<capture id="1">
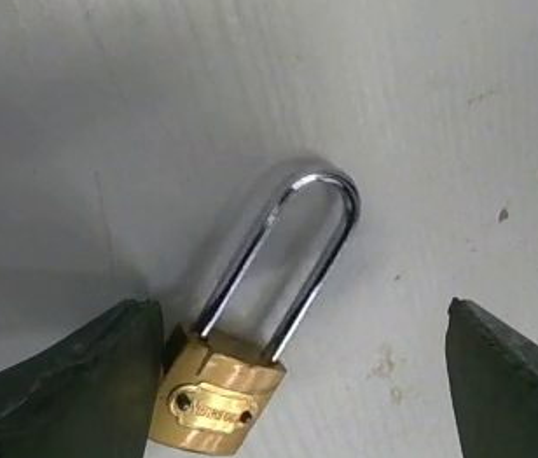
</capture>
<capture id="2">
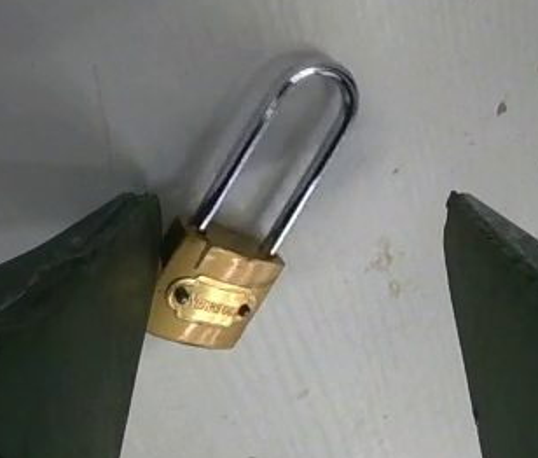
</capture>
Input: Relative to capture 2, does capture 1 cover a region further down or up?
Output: up
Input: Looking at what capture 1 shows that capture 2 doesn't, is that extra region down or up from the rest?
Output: up
